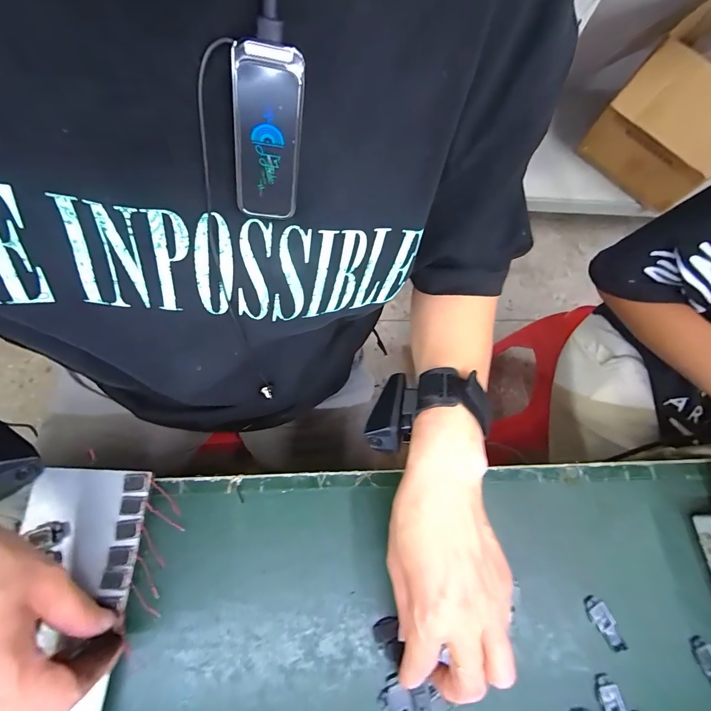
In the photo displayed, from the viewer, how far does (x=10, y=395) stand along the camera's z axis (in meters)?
0.95

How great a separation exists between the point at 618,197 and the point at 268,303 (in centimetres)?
130.2

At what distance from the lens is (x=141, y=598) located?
9.97 inches

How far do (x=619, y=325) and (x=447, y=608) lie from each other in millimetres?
520

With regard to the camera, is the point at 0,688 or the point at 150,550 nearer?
the point at 0,688

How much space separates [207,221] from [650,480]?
1.383 feet

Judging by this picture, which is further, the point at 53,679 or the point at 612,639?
the point at 612,639

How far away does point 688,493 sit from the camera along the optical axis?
0.33 m

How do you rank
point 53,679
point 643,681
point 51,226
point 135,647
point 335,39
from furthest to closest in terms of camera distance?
point 643,681 → point 135,647 → point 53,679 → point 51,226 → point 335,39

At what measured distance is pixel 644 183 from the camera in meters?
1.04

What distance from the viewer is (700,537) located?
1.017 feet

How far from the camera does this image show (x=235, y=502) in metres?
0.29

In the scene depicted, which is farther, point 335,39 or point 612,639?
point 612,639

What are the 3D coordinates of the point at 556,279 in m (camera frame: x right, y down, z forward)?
(0.710, -0.267, 1.262)

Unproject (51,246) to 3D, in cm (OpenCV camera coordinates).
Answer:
(-14.7, -5.3, 17.2)

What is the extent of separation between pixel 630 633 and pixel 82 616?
0.40m

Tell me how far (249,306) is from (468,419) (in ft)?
0.56

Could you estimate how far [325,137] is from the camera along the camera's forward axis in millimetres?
157

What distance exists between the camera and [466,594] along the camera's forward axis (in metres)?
0.22

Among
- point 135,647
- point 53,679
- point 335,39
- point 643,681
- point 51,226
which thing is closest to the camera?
point 335,39

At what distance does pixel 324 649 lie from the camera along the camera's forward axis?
263mm

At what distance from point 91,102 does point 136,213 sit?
0.04 meters

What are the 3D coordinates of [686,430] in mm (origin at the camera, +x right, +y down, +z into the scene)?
(451, 101, 486)
